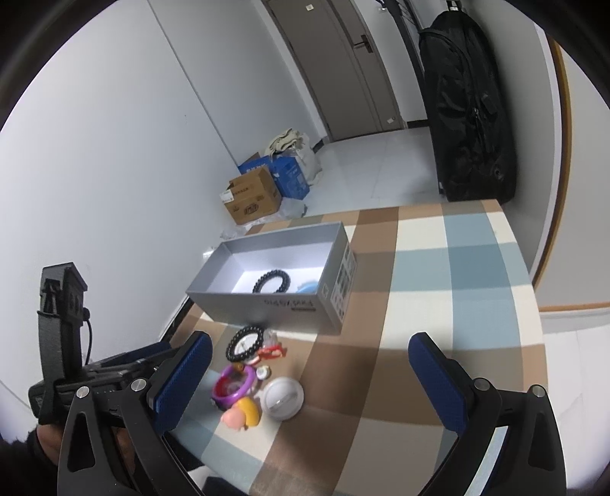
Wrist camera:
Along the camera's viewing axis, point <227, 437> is 6 inches out.
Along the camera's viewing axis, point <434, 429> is 5 inches out.
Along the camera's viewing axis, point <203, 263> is 45 inches out.
